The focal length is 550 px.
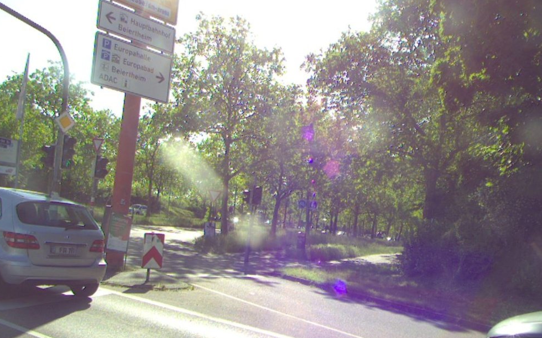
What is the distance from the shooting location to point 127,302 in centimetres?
924

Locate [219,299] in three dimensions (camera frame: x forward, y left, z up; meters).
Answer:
(11.13, 1.05, -2.58)

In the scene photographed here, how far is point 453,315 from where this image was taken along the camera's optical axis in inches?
466

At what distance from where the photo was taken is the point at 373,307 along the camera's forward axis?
1269 centimetres

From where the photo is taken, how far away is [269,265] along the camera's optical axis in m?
21.6

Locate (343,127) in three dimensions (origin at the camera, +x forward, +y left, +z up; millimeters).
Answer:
(30075, -3983, 2140)

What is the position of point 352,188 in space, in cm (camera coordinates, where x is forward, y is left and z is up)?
(3015, -455, -104)

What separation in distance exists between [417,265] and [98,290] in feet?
36.1

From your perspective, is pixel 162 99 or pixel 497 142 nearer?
pixel 162 99

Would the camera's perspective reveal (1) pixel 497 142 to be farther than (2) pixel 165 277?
Yes

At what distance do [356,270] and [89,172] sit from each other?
195 feet

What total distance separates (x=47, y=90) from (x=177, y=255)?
26.0m

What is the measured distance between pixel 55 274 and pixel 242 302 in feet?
13.2

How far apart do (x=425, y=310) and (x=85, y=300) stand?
7494 millimetres

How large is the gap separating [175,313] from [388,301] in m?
6.42

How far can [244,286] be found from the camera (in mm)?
13843

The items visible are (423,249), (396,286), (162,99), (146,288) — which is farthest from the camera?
(423,249)

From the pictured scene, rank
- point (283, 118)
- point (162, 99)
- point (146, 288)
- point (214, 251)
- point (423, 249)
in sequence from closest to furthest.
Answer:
point (146, 288) → point (162, 99) → point (423, 249) → point (214, 251) → point (283, 118)

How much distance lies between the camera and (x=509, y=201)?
17.0m

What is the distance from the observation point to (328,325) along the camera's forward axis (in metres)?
9.45

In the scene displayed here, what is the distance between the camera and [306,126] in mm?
33484

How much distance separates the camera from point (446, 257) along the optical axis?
1621 centimetres

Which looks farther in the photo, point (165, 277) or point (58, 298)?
point (165, 277)
